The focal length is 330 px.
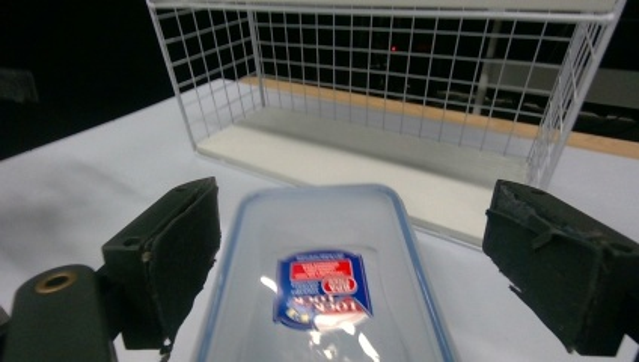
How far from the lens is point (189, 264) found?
3.03 inches

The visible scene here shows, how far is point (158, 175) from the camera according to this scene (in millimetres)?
413

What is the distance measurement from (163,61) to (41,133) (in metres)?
0.244

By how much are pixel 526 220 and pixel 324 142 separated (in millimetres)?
367

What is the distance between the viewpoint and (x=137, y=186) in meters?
0.396

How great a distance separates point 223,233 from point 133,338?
0.853 feet

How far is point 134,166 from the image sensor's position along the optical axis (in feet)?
1.424

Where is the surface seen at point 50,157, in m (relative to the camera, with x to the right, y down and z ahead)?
(-0.383, -0.033, 0.464)

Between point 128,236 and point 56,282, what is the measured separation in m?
0.014

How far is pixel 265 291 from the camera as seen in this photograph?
0.181 metres

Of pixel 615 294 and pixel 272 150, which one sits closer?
pixel 615 294

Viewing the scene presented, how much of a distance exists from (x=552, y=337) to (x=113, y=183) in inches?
18.18

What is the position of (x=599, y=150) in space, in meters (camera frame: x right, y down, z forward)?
(0.354, -0.039, 0.411)

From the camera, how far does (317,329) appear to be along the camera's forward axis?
0.524 ft

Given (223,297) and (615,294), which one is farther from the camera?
(223,297)

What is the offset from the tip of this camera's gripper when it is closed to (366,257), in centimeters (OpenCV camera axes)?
(2.0, 4.0, 8.7)

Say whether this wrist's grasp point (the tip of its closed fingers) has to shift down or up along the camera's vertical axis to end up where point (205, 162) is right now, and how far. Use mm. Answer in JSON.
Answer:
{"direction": "up", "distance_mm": 31}

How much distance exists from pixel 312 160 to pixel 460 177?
168mm

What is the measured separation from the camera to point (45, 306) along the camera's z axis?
0.176 ft

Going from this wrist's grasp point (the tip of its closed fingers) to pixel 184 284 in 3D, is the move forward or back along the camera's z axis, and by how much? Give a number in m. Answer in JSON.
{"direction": "back", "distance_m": 0.037}

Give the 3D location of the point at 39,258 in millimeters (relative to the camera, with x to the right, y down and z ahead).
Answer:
(-260, 73, 303)

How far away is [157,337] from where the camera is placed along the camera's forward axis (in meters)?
0.068

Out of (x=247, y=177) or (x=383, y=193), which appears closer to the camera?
(x=383, y=193)

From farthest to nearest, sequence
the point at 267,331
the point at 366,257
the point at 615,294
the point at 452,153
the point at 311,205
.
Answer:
the point at 452,153, the point at 311,205, the point at 366,257, the point at 267,331, the point at 615,294

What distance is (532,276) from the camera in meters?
0.076

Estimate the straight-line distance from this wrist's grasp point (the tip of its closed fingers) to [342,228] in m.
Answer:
0.113

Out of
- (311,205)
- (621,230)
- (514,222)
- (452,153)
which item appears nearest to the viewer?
(514,222)
